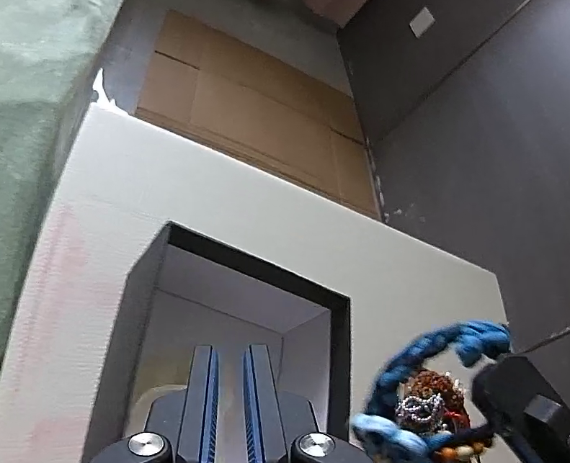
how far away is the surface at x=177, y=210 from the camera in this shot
0.262 metres
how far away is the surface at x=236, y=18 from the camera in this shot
1.323 metres
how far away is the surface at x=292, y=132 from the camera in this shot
1.155 metres
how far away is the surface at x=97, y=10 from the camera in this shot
0.338 metres
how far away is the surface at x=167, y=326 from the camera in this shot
0.218 metres
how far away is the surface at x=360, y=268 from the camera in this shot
0.334 metres
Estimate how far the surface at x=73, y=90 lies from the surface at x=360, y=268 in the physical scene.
0.250 metres
